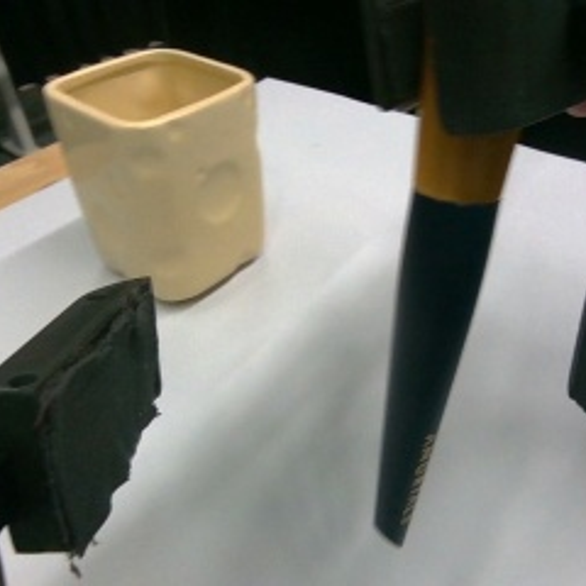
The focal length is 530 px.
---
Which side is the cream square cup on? left
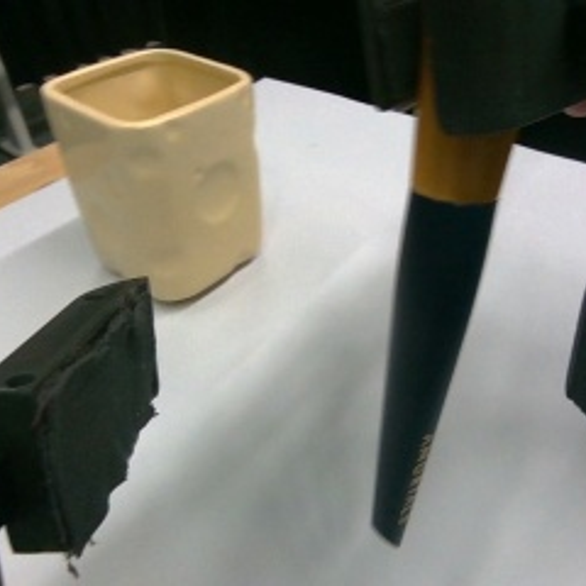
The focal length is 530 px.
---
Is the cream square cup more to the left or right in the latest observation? left
